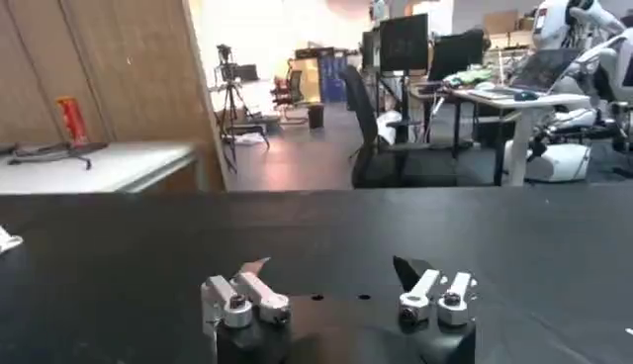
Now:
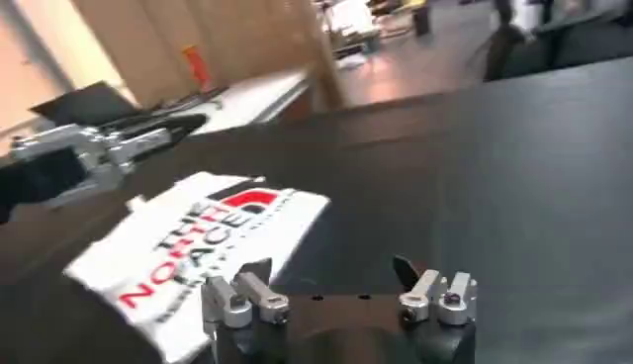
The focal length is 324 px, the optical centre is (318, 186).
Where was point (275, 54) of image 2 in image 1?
[165, 124]
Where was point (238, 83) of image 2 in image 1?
[119, 144]
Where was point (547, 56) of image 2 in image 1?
[396, 171]
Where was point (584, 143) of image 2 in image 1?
[372, 250]
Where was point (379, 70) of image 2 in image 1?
[273, 152]
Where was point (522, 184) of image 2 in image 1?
[324, 280]
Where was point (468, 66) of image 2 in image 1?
[348, 162]
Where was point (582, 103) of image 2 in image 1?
[381, 218]
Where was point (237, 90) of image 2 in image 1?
[115, 151]
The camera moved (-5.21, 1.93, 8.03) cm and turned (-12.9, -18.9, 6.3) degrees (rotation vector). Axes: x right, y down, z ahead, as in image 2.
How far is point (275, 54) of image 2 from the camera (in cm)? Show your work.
In image 1: (165, 124)
Lens distortion: small
With the camera's turn undone = (165, 124) rotated by (12.9, 18.9, -6.3) degrees = (267, 65)
Disparity in y = 65 - 54 = 11 px
Pixels from centre = 65 - 186 = -121 px
Depth = (focal length * move down - pixels from centre * move ahead) / disparity = (324 * 1.93 - (-121) * 8.03) / 11 = (625.32 - (-971.63)) / 11 = 1596.95 / 11 = 145.2 cm
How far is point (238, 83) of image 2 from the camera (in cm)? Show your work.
In image 1: (119, 144)
Lens distortion: small
With the camera's turn undone = (119, 144) rotated by (12.9, 18.9, -6.3) degrees = (233, 92)
Disparity in y = 92 - 83 = 9 px, too small to triangulate
Depth by eye: about 156.5 cm
